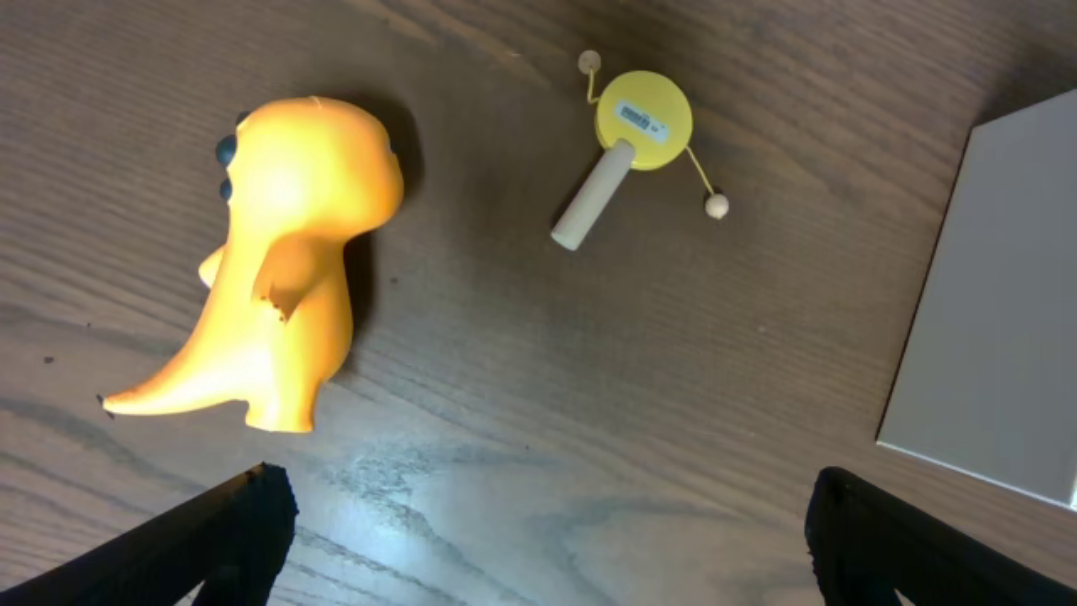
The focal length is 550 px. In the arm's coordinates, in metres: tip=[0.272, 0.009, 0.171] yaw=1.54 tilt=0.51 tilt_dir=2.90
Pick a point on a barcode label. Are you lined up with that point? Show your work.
Barcode label: at (630, 111)
Going straight down, the gripper lands at: (498, 385)
Offset right in the picture: about 0.063 m
Offset up in the picture: about 0.138 m
Picture right, in the arm's axes = (cos(yaw), sin(yaw)) = (cos(1.54), sin(1.54)) = (0.031, 1.000)
Picture up, in the arm's axes = (-sin(yaw), cos(yaw)) = (-1.000, 0.031)
Move = offset right * picture right + offset up * picture up = 0.063 * (0.031, 1.000) + 0.138 * (-1.000, 0.031) = (-0.136, 0.067) m
Goal = tip + move = (0.272, 0.009) + (-0.136, 0.067) = (0.136, 0.076) m
Length of the move = sqrt((-0.136)^2 + 0.067^2) = 0.152 m
Lined up (within 0.02 m)? 0.152 >= 0.02, so no
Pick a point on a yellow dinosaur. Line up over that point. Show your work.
Yellow dinosaur: at (312, 167)
Going straight down, the gripper lands at: (498, 385)
Offset right in the picture: about -0.076 m
Offset up in the picture: about 0.091 m
Picture right, in the arm's axes = (cos(yaw), sin(yaw)) = (cos(1.54), sin(1.54)) = (0.031, 1.000)
Picture up, in the arm's axes = (-sin(yaw), cos(yaw)) = (-1.000, 0.031)
Move = offset right * picture right + offset up * picture up = -0.076 * (0.031, 1.000) + 0.091 * (-1.000, 0.031) = (-0.093, -0.073) m
Goal = tip + move = (0.272, 0.009) + (-0.093, -0.073) = (0.179, -0.064) m
Length of the move = sqrt((-0.093)^2 + (-0.073)^2) = 0.118 m
Already lined up (within 0.02 m)? 0.118 >= 0.02, so no
